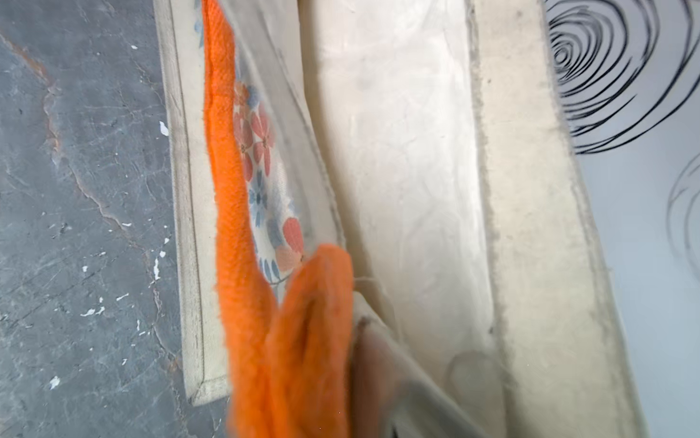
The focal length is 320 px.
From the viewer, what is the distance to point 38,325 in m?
0.196

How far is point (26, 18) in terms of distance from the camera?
0.205m

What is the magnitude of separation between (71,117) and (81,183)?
4.5cm

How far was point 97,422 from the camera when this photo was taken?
0.674 feet

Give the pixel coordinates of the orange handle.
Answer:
(287,376)

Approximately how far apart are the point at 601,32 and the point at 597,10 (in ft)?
0.097

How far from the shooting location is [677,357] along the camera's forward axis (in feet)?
1.466

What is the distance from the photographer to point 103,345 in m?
0.210

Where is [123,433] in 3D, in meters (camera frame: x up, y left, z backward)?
(-0.127, 0.145, -0.211)

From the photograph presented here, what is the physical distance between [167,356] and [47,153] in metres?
0.151

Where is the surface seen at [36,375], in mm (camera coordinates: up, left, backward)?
(-87, 189, -194)

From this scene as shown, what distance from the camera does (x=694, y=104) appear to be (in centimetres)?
39.1

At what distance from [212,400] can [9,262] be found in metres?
0.152

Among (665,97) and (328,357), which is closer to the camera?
(328,357)

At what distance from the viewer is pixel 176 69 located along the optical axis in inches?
9.62

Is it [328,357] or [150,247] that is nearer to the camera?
[328,357]

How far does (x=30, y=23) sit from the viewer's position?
206 millimetres

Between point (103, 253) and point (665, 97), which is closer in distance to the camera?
point (103, 253)
